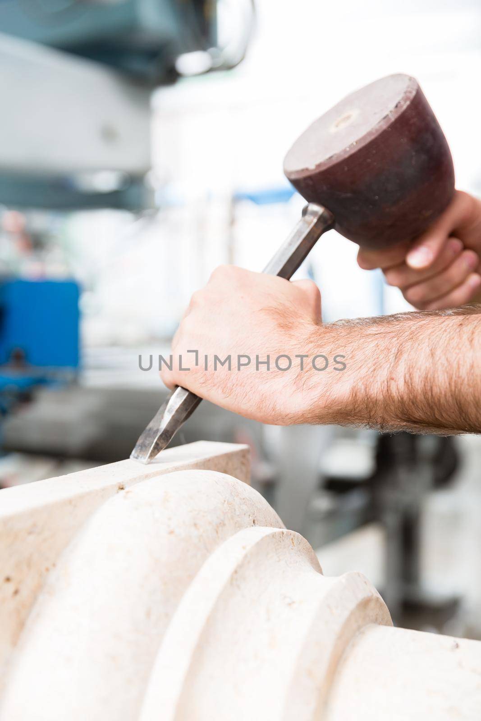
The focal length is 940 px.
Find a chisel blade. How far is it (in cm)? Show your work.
Position in the image: (165, 425)
Opposite edges: (137, 460), (190, 392)
Span in pixels = √((190 - 137)² + (460 - 392)²) = 86 px
Real span ≈ 5.8 cm
Distance from the camera = focal length × real span / span in pixels = 940 × 5.8 / 86 = 63.4 cm
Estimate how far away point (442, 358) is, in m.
0.577
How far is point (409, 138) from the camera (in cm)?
68.7
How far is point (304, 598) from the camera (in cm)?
50.3
